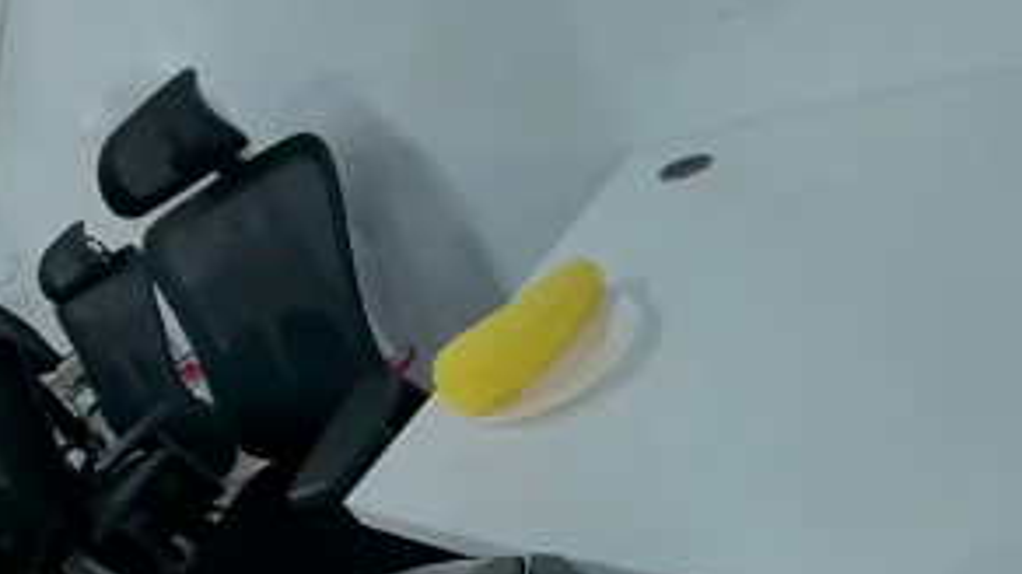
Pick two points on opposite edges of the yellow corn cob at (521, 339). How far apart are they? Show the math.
Actual size: about 14.9 cm
Opposite edges: (441, 397), (604, 281)
Size in pixels = sqrt((604 - 441)^2 + (397 - 281)^2) = 200 px
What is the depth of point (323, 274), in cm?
95.4
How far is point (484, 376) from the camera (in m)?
0.344
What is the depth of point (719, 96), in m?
0.668
